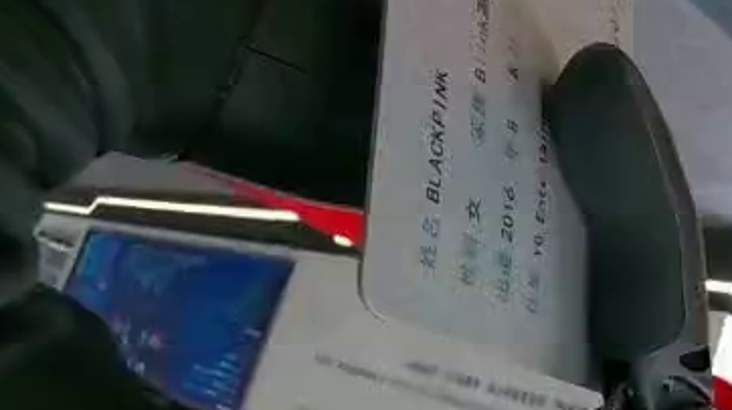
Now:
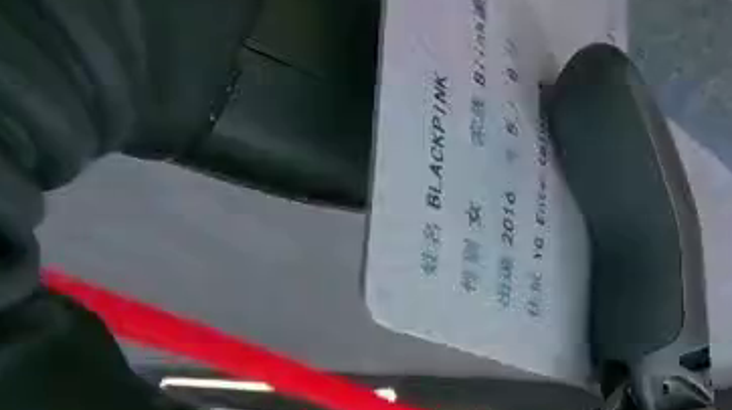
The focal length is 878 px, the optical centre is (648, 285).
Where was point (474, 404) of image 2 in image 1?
hidden
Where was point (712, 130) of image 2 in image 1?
out of view
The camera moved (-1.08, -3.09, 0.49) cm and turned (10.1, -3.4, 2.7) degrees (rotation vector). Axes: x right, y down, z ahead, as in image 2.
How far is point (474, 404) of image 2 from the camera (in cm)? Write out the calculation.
Match in image 1: hidden, so can't triangulate
Depth by eye ~ 467.9 cm
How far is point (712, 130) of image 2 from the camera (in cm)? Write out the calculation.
Match in image 1: out of view, so can't triangulate
Depth by eye ~ 170.8 cm
